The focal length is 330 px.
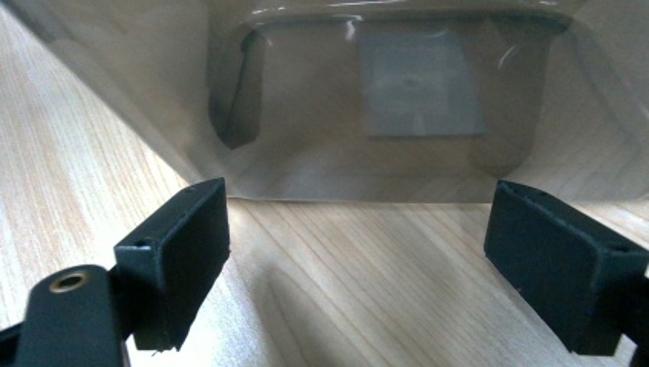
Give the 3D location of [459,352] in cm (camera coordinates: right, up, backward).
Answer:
(4.1, -5.1, -9.9)

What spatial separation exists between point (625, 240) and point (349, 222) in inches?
3.06

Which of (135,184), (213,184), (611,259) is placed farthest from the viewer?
(135,184)

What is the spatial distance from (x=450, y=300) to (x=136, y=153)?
14.0 centimetres

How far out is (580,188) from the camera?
102 millimetres

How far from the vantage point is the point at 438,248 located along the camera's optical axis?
116 millimetres

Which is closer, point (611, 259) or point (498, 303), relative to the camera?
point (611, 259)

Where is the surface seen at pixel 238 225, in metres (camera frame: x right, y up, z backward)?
(-0.032, -0.016, -0.126)

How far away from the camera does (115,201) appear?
135mm

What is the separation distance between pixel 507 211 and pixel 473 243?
0.120ft

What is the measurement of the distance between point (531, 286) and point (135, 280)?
85 mm

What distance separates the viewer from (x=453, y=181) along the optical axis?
0.411 ft

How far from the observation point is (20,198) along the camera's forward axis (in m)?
0.138

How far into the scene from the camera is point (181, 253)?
69 millimetres

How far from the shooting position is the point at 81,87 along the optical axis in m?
0.173

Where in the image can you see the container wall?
[398, 115]

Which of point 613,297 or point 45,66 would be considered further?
point 45,66

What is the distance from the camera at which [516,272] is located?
0.081 metres
